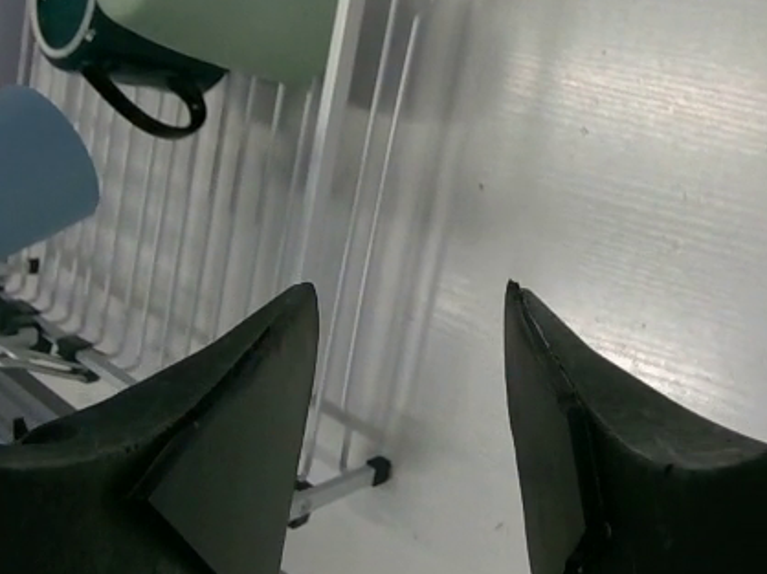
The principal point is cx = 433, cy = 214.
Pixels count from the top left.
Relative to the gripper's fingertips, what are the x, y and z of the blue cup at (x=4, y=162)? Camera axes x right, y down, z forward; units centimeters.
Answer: (-19.5, -4.3, 18.5)
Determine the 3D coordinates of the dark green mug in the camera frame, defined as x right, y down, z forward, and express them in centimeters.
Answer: (-18.1, -8.8, 36.9)
